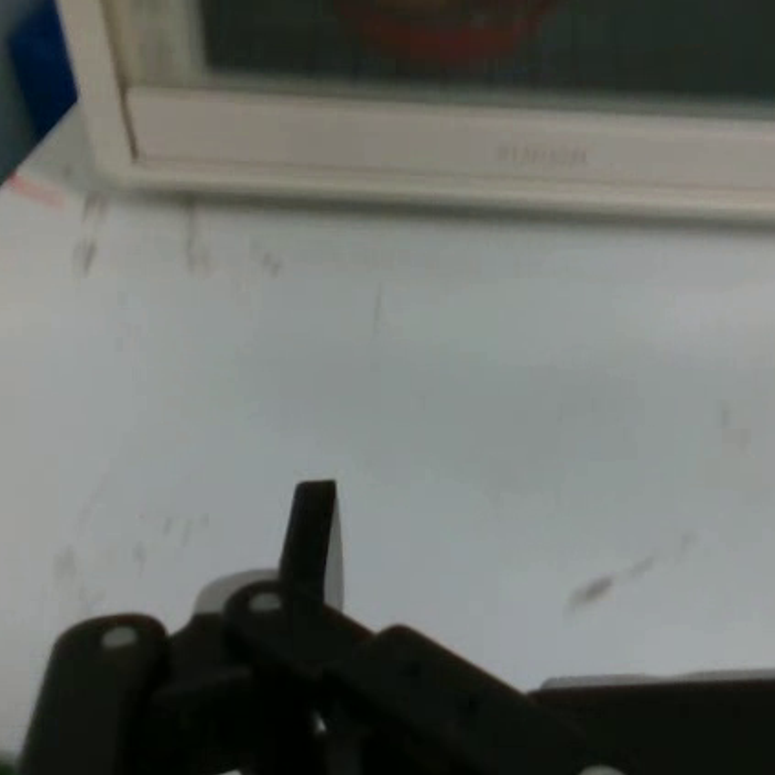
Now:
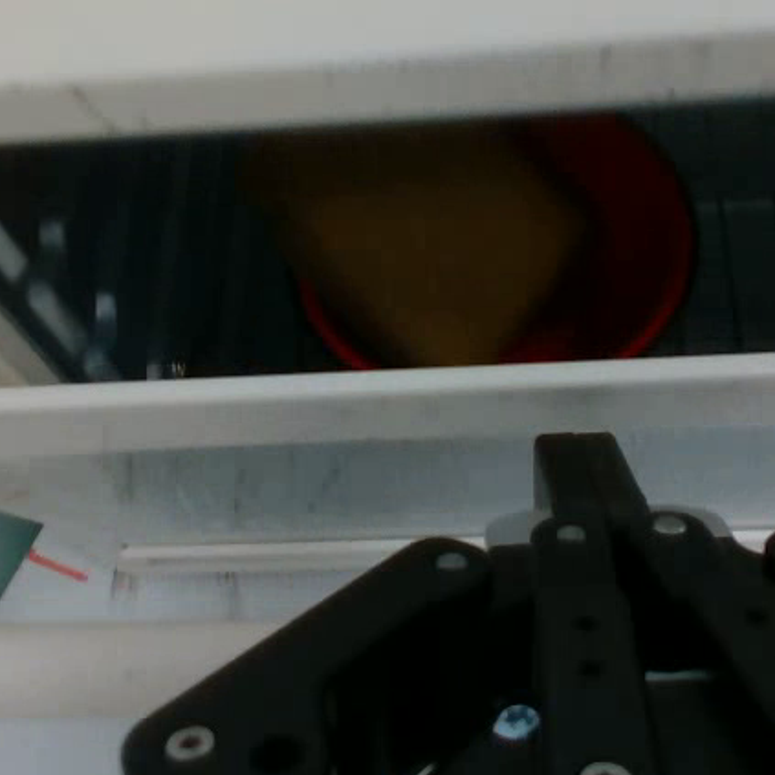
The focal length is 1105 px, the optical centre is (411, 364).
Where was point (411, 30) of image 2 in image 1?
out of view
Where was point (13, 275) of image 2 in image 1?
out of view
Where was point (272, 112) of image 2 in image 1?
out of view
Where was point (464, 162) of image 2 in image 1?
out of view
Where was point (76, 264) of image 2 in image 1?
out of view
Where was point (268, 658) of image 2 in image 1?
on the gripper
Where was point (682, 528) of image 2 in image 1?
on the gripper
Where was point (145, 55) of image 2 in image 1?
out of view
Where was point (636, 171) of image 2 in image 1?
out of view
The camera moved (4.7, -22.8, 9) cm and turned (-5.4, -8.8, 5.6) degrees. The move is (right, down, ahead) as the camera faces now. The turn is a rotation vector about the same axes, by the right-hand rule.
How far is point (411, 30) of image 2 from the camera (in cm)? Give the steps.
Same point in image 1: out of view, so can't triangulate
Depth by eye ~ 22.0 cm
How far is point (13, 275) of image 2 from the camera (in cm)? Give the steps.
Same point in image 1: out of view, so can't triangulate
Depth by eye ~ 32.7 cm
